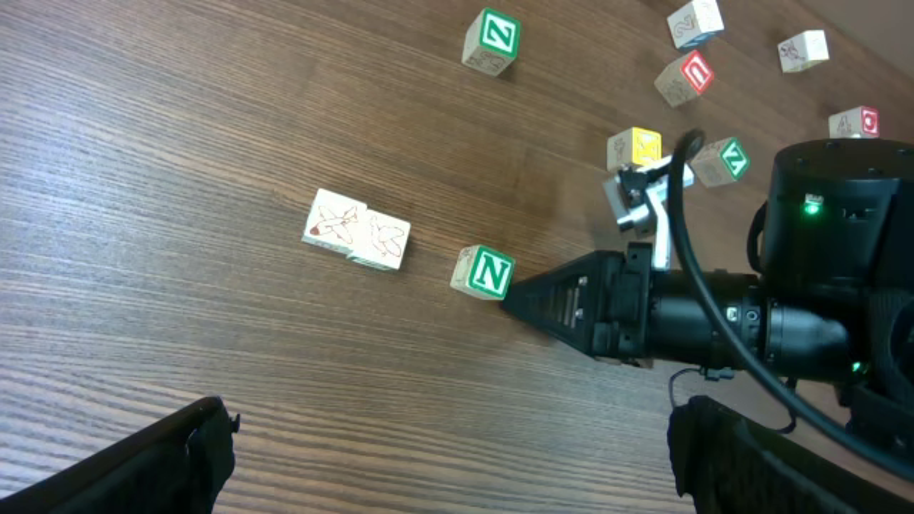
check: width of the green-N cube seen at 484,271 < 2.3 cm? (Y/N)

N

